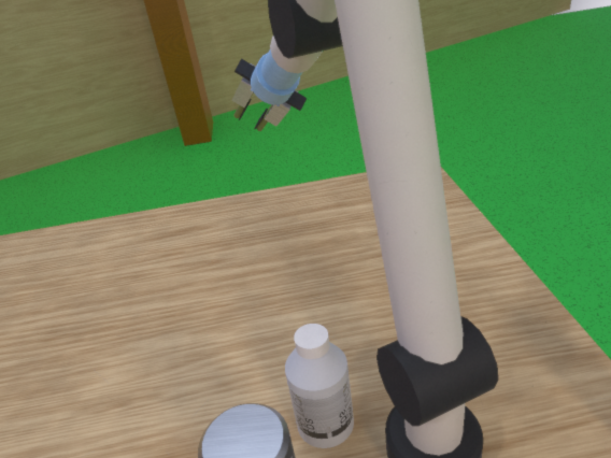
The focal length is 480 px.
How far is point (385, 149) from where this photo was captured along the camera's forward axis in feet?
1.00

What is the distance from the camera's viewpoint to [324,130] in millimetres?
2837

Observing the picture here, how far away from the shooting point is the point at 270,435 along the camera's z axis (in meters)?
0.34

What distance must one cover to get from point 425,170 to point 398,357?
0.14m

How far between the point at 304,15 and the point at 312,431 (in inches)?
14.54

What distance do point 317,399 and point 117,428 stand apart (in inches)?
9.23

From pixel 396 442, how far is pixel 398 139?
270mm

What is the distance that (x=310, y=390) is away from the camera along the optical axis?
417 millimetres

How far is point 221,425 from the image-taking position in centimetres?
35.5

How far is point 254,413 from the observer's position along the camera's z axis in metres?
0.36

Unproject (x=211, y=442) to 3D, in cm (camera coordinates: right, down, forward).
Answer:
(-6.7, 15.2, 34.4)

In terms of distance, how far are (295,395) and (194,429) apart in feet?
0.45

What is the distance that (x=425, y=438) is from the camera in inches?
15.61

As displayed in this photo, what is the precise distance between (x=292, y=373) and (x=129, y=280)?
40.1cm

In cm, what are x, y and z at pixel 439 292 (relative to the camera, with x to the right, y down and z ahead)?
(9.3, 4.5, 33.6)

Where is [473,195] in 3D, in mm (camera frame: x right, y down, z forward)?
(705, -142, 2022)

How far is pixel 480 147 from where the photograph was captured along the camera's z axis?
2.39 m

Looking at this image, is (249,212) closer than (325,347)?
No

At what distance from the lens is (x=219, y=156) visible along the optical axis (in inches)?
106.64
